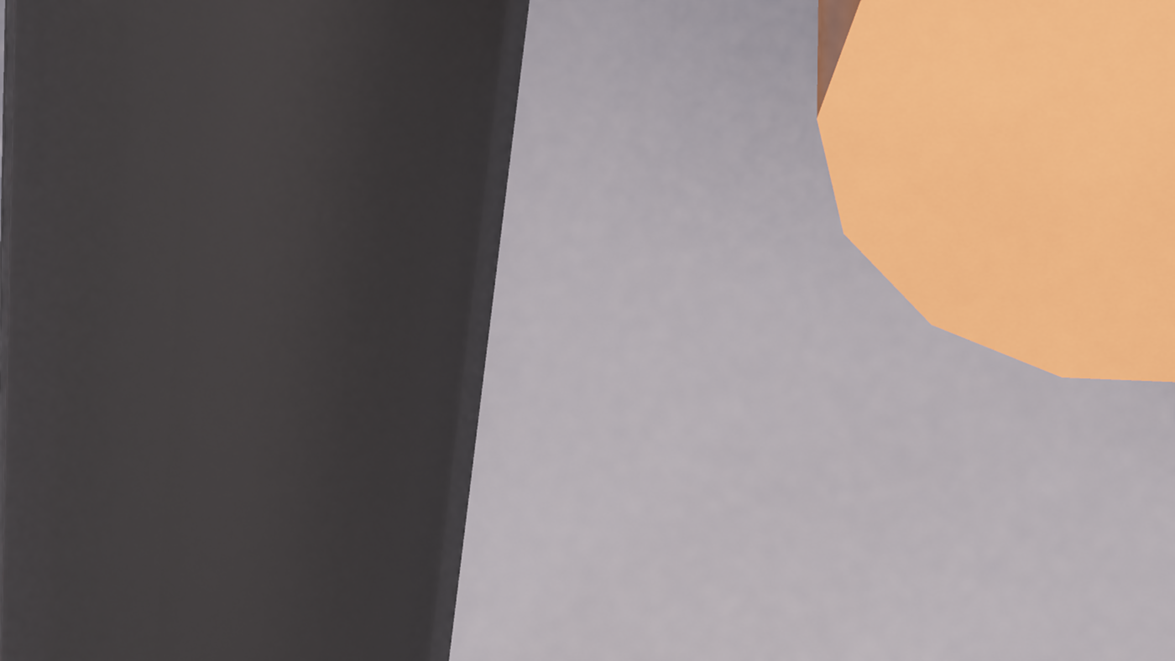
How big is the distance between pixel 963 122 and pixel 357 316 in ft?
0.332

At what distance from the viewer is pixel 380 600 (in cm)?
77.4

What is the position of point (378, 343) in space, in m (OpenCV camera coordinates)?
(-0.033, 0.002, 0.727)

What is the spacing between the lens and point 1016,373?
4.176ft

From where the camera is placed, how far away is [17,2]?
70.3 centimetres

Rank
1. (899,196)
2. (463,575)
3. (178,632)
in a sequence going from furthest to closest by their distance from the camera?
(463,575)
(178,632)
(899,196)

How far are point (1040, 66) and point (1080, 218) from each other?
0.031 m

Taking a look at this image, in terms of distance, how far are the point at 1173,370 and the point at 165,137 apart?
0.543ft

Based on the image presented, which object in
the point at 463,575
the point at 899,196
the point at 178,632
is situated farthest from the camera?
the point at 463,575

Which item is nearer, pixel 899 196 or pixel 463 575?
pixel 899 196

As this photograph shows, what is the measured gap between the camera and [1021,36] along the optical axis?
0.683m

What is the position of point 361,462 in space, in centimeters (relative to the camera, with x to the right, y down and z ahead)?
(-3.7, 2.2, 74.5)

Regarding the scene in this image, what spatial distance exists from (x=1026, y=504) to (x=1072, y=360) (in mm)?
511

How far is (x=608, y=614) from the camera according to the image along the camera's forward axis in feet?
3.945

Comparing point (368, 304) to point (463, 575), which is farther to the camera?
point (463, 575)

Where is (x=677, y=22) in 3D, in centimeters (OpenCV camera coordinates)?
(2.7, -9.3, 138.1)

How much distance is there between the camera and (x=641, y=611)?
1203 mm

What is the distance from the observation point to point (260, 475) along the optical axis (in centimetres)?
73.9

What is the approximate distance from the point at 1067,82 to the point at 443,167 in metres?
0.098

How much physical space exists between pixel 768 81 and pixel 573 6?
6.7cm

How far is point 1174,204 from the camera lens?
705 mm

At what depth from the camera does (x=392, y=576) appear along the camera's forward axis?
0.773 m

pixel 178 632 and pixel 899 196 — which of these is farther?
pixel 178 632
